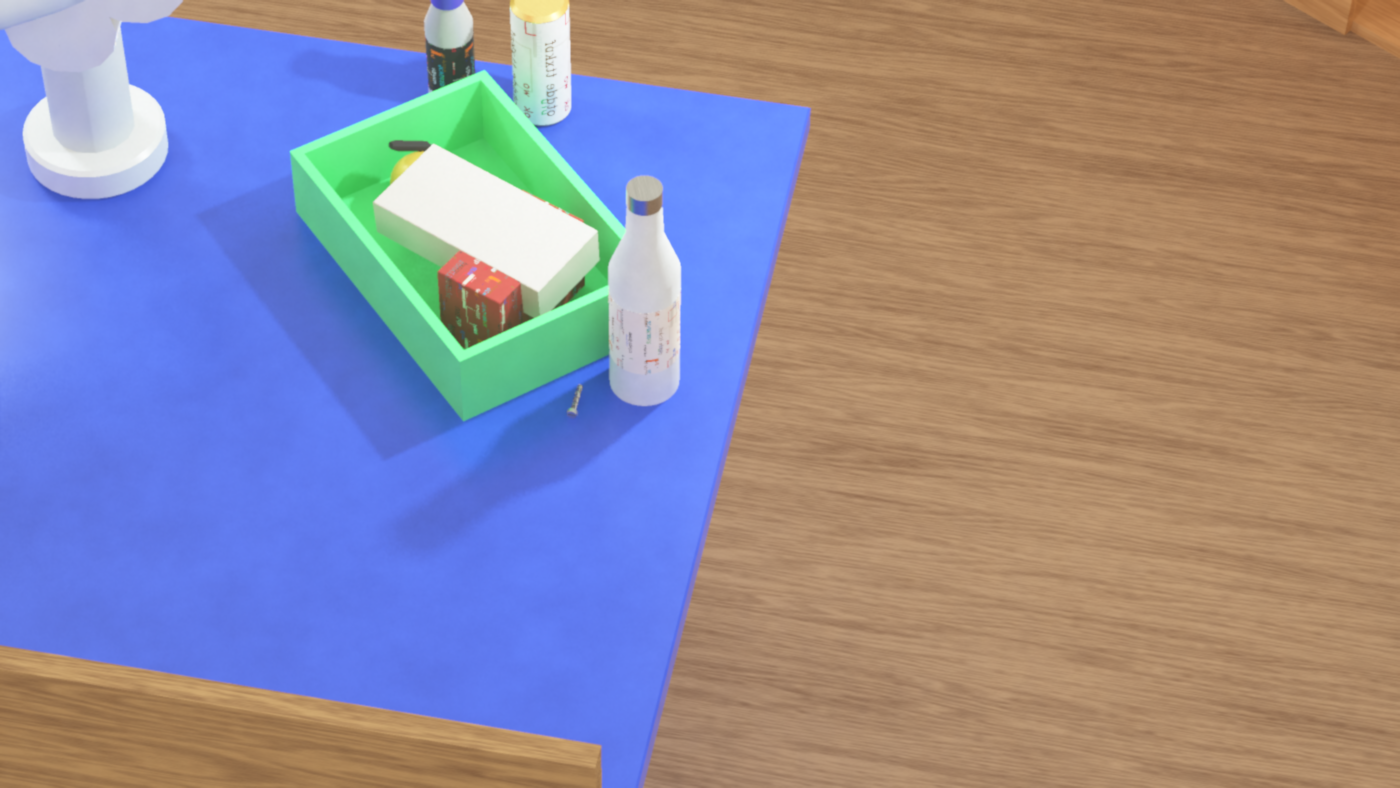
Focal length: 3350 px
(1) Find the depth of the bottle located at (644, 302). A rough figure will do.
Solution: The bottle located at (644, 302) sits about 2.8 m away.
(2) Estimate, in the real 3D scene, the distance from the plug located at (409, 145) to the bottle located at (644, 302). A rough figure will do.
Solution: My estimate is 0.3 m.
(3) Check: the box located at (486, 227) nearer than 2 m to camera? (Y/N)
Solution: N.
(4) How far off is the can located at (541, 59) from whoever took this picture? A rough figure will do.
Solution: The depth is 3.0 m.
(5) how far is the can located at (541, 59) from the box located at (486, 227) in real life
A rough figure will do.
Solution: Straight line: 0.2 m.
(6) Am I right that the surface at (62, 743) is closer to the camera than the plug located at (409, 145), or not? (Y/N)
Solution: Y.
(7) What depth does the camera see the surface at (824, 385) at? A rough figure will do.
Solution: Around 3.8 m.
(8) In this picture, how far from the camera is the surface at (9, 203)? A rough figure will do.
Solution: It's roughly 3.0 m from the lens.
